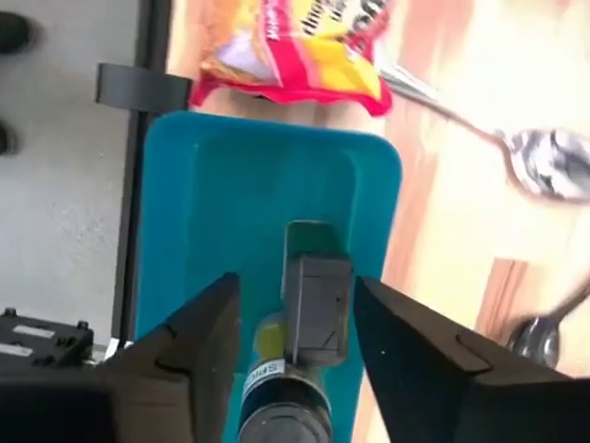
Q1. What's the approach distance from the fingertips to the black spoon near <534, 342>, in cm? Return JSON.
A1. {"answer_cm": 12.4}

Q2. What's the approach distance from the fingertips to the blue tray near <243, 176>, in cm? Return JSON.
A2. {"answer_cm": 16.0}

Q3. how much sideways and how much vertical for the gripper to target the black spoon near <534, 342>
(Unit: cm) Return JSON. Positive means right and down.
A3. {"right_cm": 17.1, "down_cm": 11.1}

